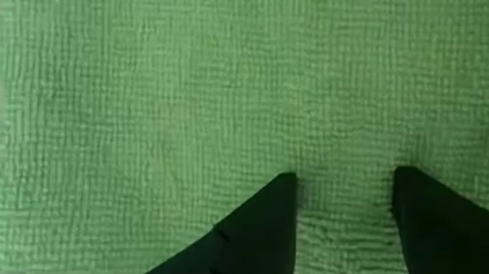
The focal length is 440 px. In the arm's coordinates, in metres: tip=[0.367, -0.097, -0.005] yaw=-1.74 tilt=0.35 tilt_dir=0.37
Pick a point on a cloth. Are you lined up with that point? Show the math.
Cloth: pixel (331, 22)
Spot straight below the gripper: (350, 186)
Error right in the image: about -0.005 m
Error up in the image: about 0.041 m
Image right, in the arm's axes = (cos(yaw), sin(yaw)) = (cos(-1.74), sin(-1.74)) = (-0.168, -0.986)
Image up, in the arm's axes = (-sin(yaw), cos(yaw)) = (0.986, -0.168)
Move = error right * image right + error up * image up = -0.005 * (-0.168, -0.986) + 0.041 * (0.986, -0.168) = (0.041, -0.002) m
Target = tip + move = (0.367, -0.097) + (0.041, -0.002) = (0.408, -0.099) m
Length of the move = sqrt(0.041^2 + (-0.002)^2) = 0.041 m
Lined up (within 0.02 m)? 0.041 >= 0.02, so no
